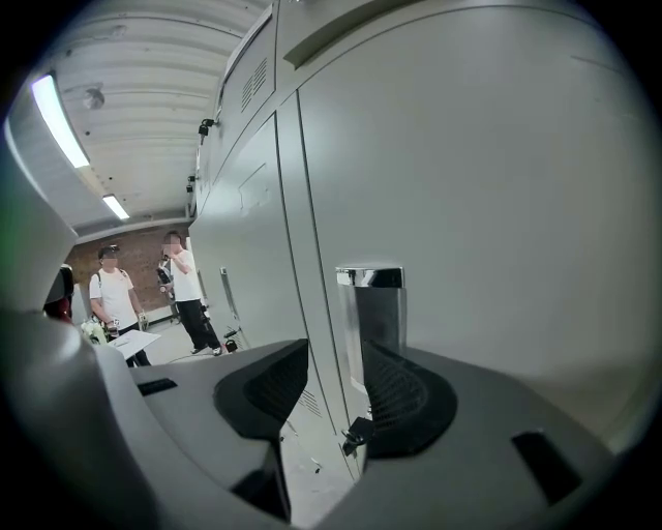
| handle pixel | 368,302 |
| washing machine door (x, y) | Not visible |
